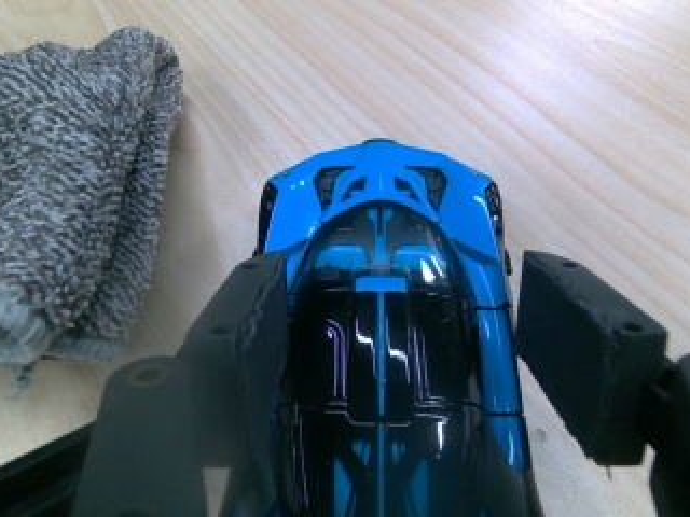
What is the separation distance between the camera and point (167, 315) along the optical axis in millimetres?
142

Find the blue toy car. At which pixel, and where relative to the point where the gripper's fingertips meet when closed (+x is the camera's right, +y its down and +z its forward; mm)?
(382,216), offset (-3, -18, 14)

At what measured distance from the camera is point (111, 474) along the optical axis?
4.8cm

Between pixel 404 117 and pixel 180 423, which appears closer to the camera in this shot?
pixel 180 423

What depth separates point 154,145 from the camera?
0.466 ft

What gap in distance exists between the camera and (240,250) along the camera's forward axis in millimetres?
152

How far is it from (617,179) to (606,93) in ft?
0.143

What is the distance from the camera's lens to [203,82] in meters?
0.195

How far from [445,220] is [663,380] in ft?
0.226

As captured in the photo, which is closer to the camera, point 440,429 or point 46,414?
point 440,429

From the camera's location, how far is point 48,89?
0.403ft

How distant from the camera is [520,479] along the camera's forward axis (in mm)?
76

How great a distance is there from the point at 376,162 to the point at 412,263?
40 millimetres

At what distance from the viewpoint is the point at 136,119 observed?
13.4cm

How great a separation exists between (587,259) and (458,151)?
2.27 inches

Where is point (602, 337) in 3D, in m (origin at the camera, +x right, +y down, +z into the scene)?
(0.037, 0.011, 0.066)

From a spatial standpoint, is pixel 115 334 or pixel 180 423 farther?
pixel 115 334

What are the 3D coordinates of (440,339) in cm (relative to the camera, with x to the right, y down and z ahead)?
(1.9, 1.6, 9.4)
